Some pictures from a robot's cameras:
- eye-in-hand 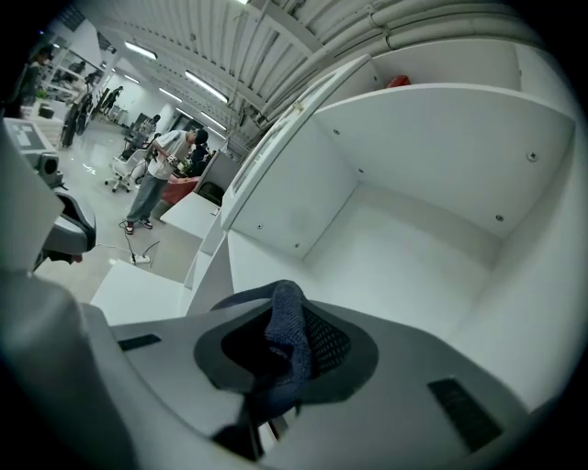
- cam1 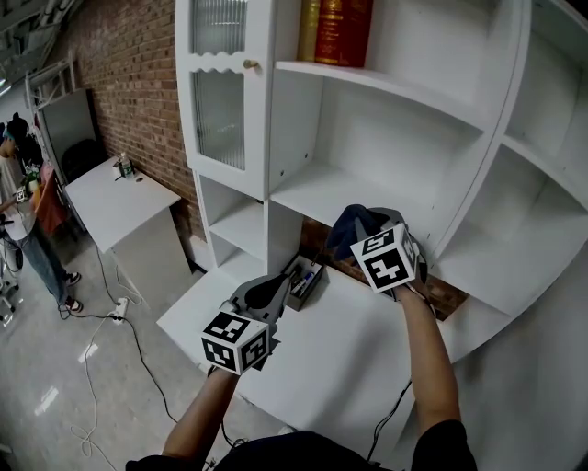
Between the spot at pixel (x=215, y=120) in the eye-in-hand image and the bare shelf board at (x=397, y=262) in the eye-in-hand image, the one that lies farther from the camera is the spot at pixel (x=215, y=120) in the eye-in-hand image.
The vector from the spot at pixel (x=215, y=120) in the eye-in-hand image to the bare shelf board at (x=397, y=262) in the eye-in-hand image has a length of 534.2 cm.
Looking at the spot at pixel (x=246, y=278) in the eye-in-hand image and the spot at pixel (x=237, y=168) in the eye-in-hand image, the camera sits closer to the spot at pixel (x=246, y=278) in the eye-in-hand image.
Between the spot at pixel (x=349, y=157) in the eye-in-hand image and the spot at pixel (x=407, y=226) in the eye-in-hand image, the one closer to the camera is the spot at pixel (x=407, y=226) in the eye-in-hand image.
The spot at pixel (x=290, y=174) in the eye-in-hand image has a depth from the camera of 29.2 cm.
